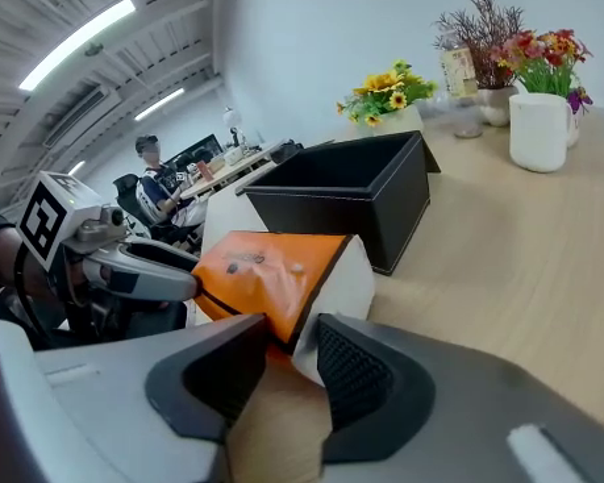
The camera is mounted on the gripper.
Compute the norm of the vector from point (320, 78) to point (269, 348).
a. 92.9 cm
b. 52.7 cm
c. 164.0 cm
d. 29.9 cm
c
Report the depth difference of point (170, 145) with respect to point (315, 282).
a. 367.2 cm
b. 223.7 cm
a
How far from the camera would you say point (269, 348) is?
a. 5.9 cm
b. 10.8 cm
b
how far away is point (442, 313) from point (315, 282)
a. 4.9 cm
b. 10.8 cm
c. 2.3 cm
d. 1.0 cm
b
